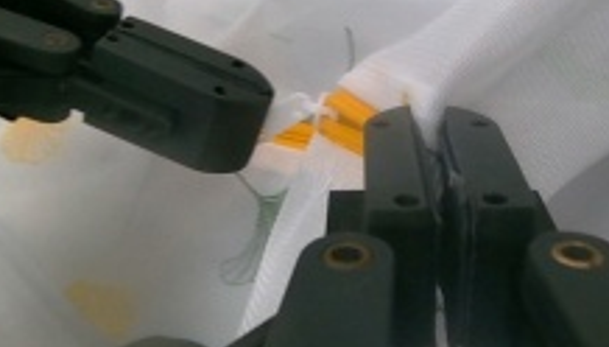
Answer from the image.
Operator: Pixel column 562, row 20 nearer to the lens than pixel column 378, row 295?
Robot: No
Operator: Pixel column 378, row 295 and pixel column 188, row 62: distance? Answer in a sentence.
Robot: The distance from pixel column 378, row 295 to pixel column 188, row 62 is 3.9 inches.
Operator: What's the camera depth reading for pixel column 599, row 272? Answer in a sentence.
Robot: From the viewpoint of this photo, pixel column 599, row 272 is 2.5 inches away.
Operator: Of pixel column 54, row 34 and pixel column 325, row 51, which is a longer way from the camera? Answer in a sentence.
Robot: Of pixel column 54, row 34 and pixel column 325, row 51, the one with the larger depth is pixel column 325, row 51.
